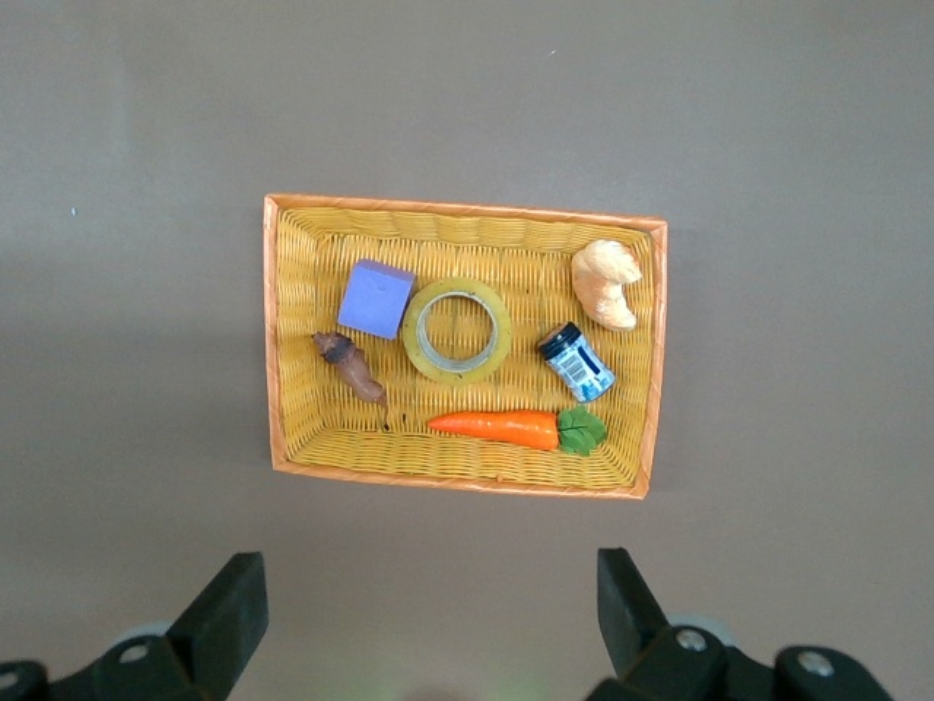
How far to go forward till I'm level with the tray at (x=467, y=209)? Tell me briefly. Approx. 15.6 inches.
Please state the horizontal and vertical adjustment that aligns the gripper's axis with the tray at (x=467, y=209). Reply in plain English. Needs 0.5 inches to the right and 6.0 inches up to point at the tray at (x=467, y=209).
